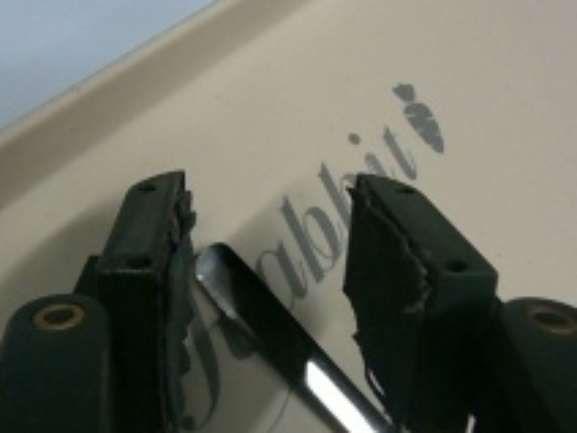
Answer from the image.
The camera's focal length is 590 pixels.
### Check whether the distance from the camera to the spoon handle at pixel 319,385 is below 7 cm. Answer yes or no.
no

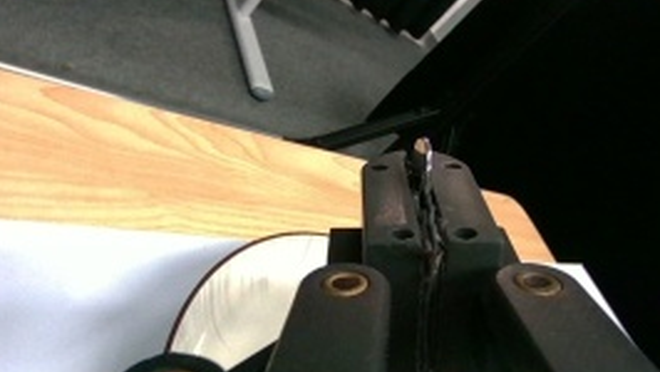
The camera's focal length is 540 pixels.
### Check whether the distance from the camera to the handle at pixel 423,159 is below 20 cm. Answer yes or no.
yes

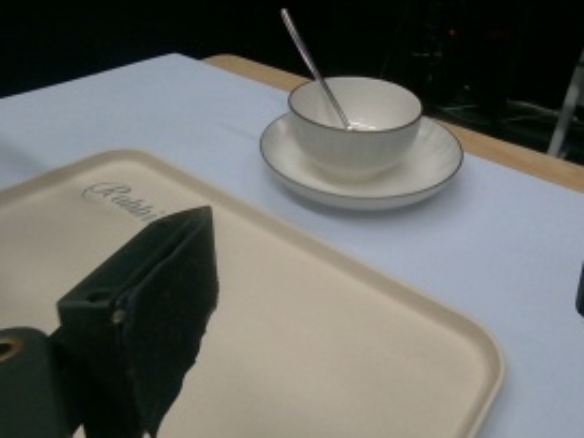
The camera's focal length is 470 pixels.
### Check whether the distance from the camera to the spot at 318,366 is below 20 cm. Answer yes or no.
no

